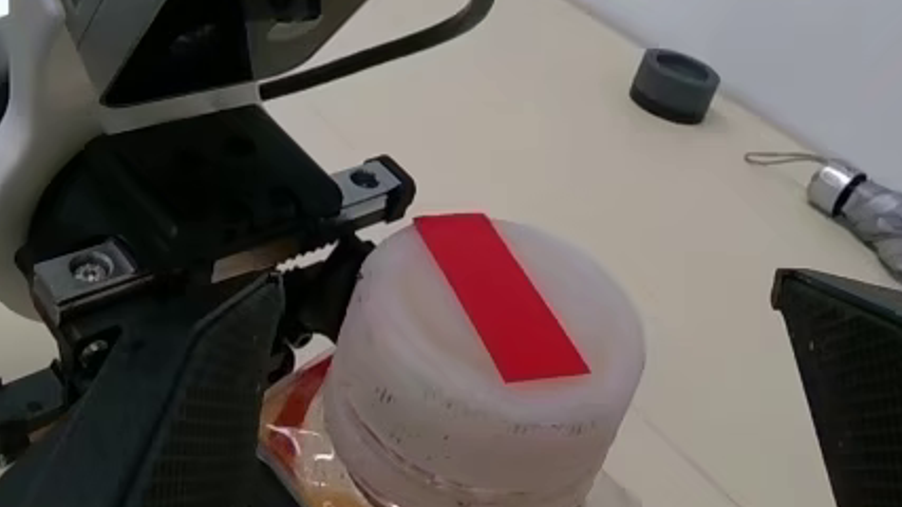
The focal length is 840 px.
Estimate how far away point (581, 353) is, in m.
0.106
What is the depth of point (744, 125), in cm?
69.0
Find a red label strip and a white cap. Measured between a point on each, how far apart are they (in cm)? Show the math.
Red label strip: pixel (529, 345), depth ≈ 10.5 cm
White cap: pixel (472, 455), depth ≈ 10.0 cm
Difference in the image plane ≈ 1.4 cm
Depth difference = 10.5 − 10.0 = 0.5 cm
Total distance = √(difference in the image plane² + depth difference²) = √(1.4² + 0.5²) = 1.5 cm
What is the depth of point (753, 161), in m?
0.632
